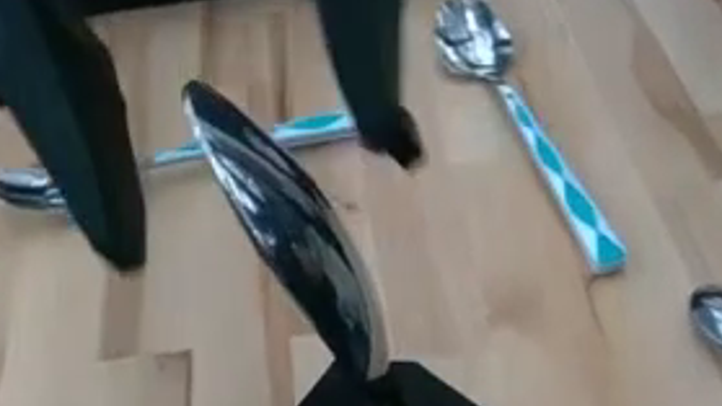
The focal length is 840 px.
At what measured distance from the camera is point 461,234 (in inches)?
15.81

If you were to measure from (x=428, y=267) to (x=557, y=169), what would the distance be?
0.269ft

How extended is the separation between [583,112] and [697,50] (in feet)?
0.277

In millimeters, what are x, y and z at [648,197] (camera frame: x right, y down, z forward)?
(136, -2, 410)

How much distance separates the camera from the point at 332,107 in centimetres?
47.2

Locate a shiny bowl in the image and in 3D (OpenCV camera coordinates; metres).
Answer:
(283, 239), at (-0.009, 0.004, 0.098)

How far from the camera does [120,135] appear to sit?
14.7 centimetres

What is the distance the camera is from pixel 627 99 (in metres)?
0.460

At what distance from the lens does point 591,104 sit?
45.8cm

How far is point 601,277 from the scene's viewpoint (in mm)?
378

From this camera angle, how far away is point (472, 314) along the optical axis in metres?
0.369

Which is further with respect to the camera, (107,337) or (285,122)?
(285,122)

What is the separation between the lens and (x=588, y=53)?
49.0 centimetres

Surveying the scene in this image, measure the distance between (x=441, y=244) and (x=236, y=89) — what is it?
6.55 inches

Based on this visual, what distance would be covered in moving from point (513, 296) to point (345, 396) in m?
0.292

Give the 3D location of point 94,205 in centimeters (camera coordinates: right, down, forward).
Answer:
(-3.9, 0.0, 12.0)

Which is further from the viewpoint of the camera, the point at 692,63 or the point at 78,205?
the point at 692,63

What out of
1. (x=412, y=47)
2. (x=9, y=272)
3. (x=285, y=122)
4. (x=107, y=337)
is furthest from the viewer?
(x=412, y=47)
